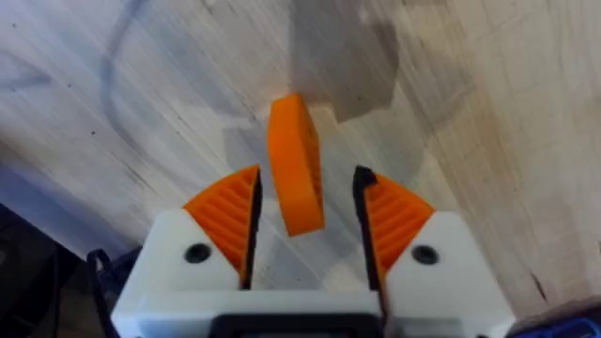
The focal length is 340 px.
> If you stretched a string from point 545,80 straight to point 453,53, how long would it be? Report lengths in mm. Just the number.
66
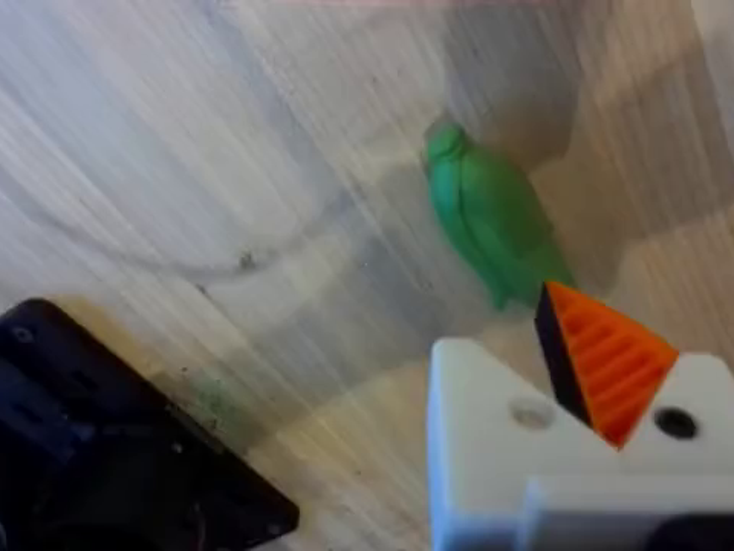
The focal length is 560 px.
> If you stretched a string from point 540,74 straight to point 142,118, how long would it be? Report lengths in mm. Just the number.
151
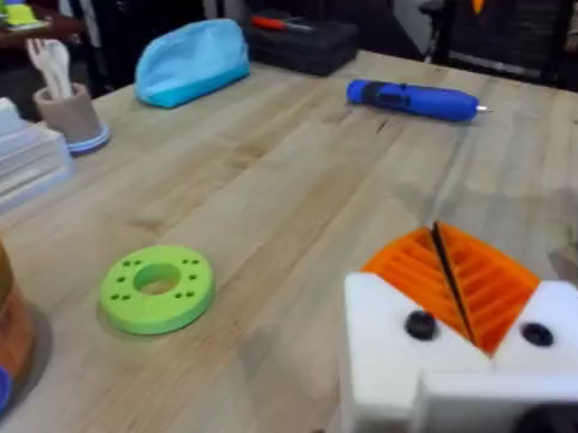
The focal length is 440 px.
> If you stretched a string from point 425,166 straight to point 210,141, how long would it be? Report lengths in mm. Just the number.
291
